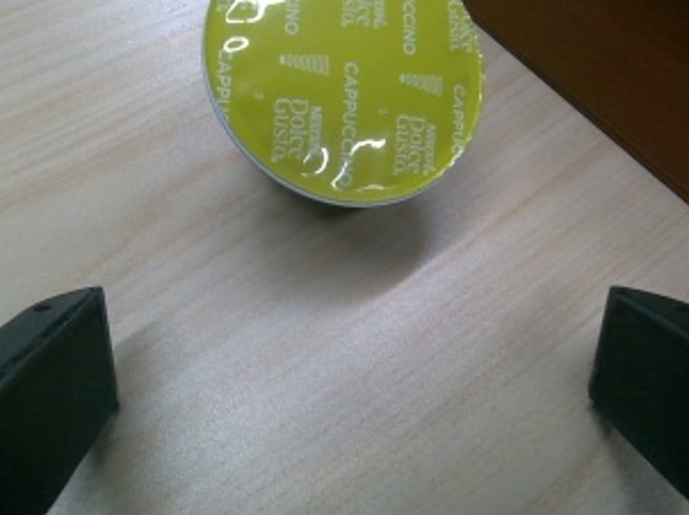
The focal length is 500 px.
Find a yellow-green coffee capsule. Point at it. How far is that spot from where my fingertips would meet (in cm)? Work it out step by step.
Where the fingertips would meet: at (343, 306), depth ≈ 11.4 cm
Yellow-green coffee capsule: at (345, 76), depth ≈ 8.9 cm
Forward = object depth - fingertip depth = 8.9 - 11.4 = -2.5 cm
Right of the fingertips ≈ -0.2 cm
Down from the fingertips ≈ -4.3 cm
Distance = sqrt(forward^2 + right^2 + down^2) = sqrt((-2.5)^2 + (-0.2)^2 + (-4.3)^2) = 5.0 cm
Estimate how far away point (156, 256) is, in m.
0.114
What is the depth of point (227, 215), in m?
0.119
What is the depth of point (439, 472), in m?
0.094
